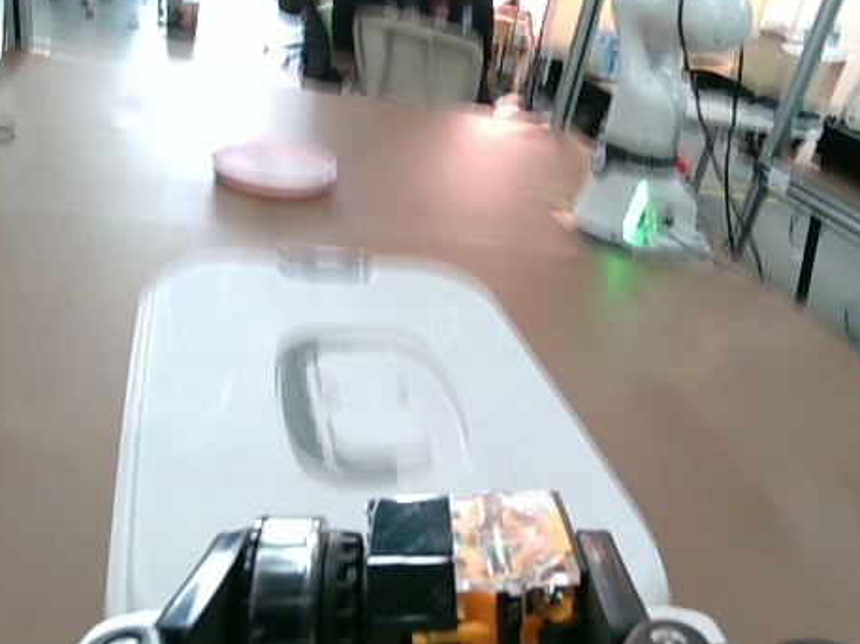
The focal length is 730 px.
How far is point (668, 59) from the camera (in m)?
1.10
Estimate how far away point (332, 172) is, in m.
1.13
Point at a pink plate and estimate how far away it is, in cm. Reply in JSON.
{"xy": [271, 168], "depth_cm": 109.4}
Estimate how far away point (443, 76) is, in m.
2.32
